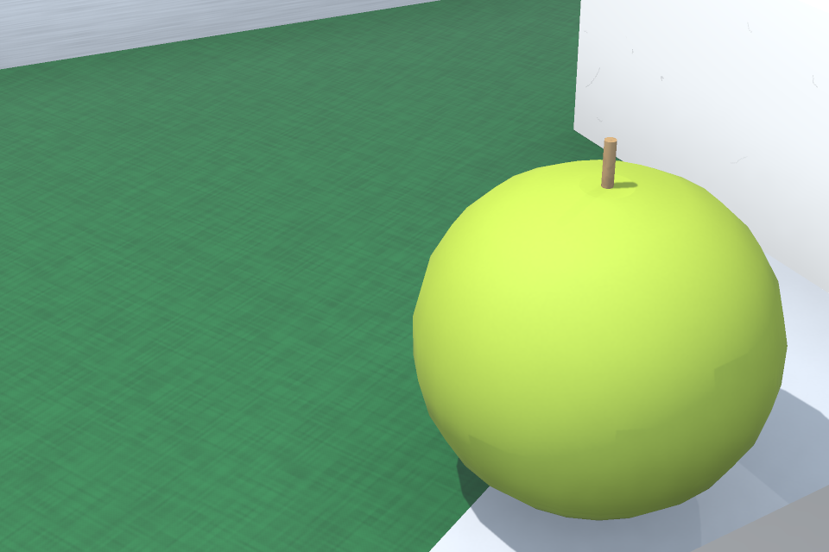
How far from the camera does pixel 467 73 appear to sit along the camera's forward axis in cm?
52.0

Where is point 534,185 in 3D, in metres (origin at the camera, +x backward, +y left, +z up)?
(-0.288, -0.024, 0.018)

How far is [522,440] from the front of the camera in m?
0.273

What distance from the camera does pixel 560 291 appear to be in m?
0.267

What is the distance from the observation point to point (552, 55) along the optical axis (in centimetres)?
53.4

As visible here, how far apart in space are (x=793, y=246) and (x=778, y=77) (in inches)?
1.87

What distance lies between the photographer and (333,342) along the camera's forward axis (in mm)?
367

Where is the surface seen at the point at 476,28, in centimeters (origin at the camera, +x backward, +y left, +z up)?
(-55.9, -2.4, 9.7)

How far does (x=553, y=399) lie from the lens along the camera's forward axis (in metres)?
0.267

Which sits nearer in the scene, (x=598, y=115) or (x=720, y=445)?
(x=720, y=445)

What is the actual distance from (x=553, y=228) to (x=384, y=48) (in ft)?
0.920

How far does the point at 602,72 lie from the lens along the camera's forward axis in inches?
17.87

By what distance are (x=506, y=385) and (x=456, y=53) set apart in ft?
0.937

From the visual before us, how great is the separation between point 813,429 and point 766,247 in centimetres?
8.4

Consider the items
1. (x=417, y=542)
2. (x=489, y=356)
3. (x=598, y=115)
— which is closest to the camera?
(x=489, y=356)

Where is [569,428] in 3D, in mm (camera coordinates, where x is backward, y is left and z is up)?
(-268, -29, -29)

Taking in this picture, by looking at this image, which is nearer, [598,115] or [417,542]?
[417,542]

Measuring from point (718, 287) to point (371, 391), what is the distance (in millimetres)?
107

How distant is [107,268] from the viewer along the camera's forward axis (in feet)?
1.312

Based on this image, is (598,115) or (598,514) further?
(598,115)

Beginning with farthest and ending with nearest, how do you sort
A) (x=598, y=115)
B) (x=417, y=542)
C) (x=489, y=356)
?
(x=598, y=115) → (x=417, y=542) → (x=489, y=356)

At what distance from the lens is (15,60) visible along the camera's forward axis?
526mm
